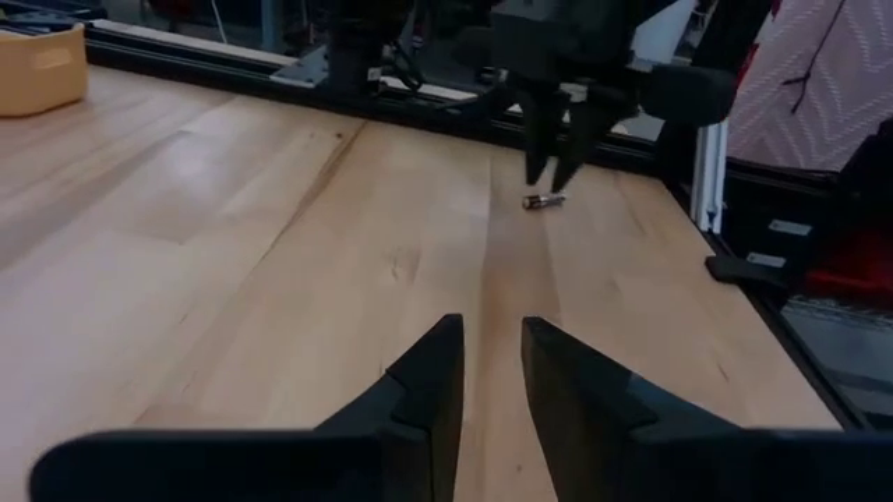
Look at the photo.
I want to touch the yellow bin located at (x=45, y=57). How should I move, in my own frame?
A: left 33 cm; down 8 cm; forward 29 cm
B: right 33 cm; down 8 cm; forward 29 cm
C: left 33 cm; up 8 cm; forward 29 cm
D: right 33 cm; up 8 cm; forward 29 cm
C
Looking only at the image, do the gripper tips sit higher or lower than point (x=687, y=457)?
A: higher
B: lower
A
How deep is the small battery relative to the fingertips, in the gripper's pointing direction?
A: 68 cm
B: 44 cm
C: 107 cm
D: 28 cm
D
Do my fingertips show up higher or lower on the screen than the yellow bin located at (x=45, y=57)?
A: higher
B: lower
B
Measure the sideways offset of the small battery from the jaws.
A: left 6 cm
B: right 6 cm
B
